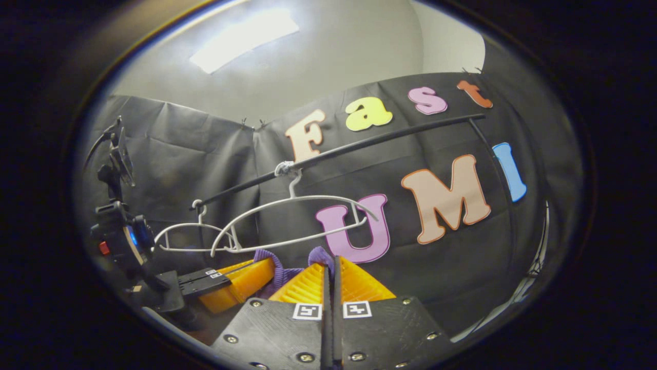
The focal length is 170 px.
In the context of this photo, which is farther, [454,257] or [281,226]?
[281,226]

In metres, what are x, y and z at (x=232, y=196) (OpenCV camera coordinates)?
(-0.454, 0.041, 0.679)

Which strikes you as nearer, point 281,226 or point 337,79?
point 281,226

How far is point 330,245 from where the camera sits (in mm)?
622

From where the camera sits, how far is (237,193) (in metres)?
0.691

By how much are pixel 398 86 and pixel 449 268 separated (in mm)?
1058

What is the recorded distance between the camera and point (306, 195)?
73.9 cm

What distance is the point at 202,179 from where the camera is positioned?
0.568m

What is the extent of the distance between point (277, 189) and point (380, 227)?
50.4 centimetres

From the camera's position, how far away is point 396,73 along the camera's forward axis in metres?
0.769

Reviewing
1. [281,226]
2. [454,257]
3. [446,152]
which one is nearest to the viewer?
[454,257]

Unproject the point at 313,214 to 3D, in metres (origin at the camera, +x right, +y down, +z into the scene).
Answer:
(-0.067, 0.122, 0.691)

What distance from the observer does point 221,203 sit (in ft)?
2.133

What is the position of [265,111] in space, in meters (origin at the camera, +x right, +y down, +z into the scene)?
(-0.502, -0.688, 1.084)

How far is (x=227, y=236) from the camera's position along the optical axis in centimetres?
62.3

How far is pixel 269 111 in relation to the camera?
1070 mm

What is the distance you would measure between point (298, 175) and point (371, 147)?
430 mm

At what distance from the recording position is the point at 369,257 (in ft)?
1.813

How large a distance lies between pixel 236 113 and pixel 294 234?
127.4cm

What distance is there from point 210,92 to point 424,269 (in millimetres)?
2184

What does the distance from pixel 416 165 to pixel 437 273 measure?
18.89 inches

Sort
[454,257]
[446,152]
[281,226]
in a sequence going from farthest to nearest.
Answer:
1. [281,226]
2. [446,152]
3. [454,257]

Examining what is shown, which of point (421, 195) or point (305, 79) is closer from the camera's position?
point (421, 195)
